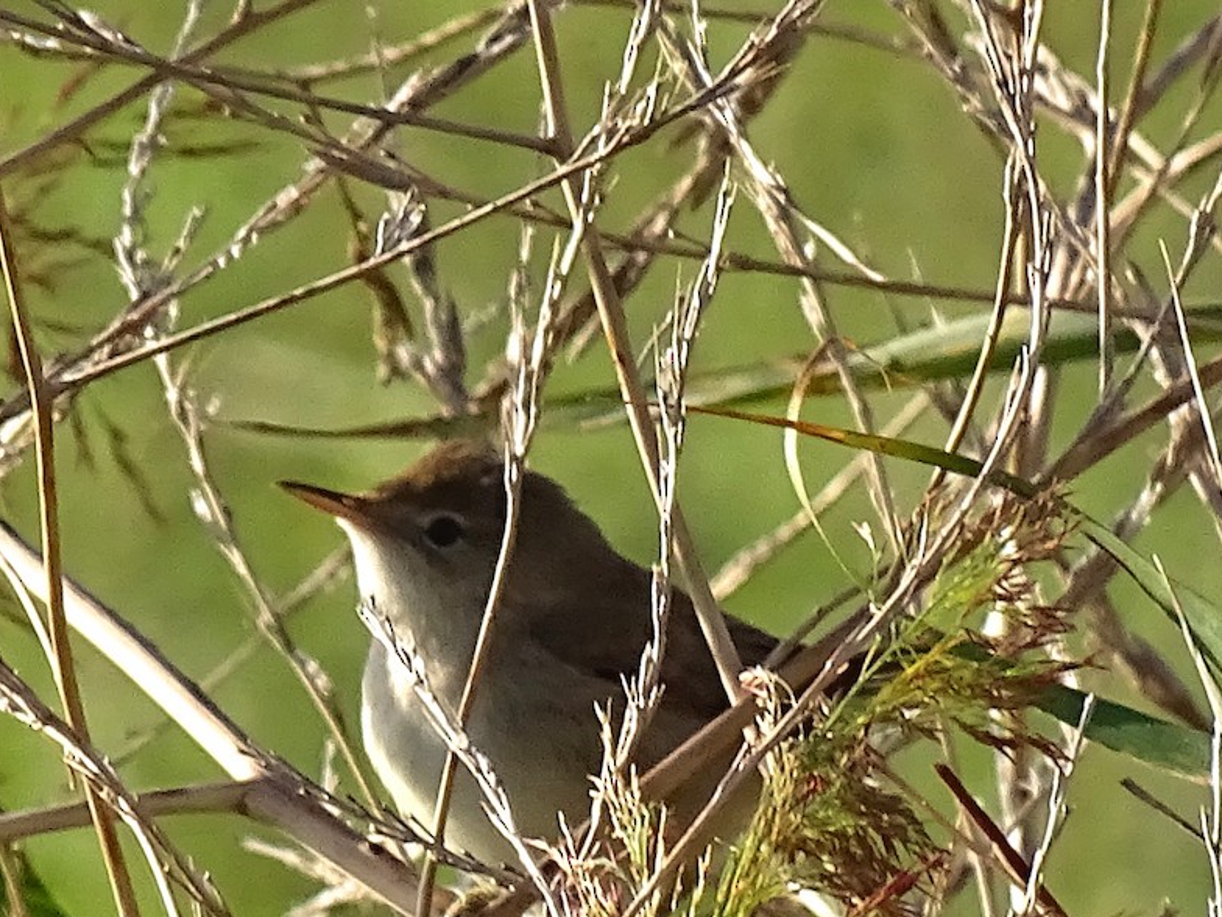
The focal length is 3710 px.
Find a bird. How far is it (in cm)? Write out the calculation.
Location: (527, 644)
Endpoints: (381, 484), (695, 808)
Span in the image = sqrt((695 - 381)^2 + (808 - 484)^2) = 451 px
Actual span: about 7.4 cm
Depth = focal length * actual span / span in the image = 3710 * 7.4 / 451 = 60.9 cm
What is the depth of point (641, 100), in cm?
38.8
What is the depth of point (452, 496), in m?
0.620
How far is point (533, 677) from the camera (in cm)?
59.7
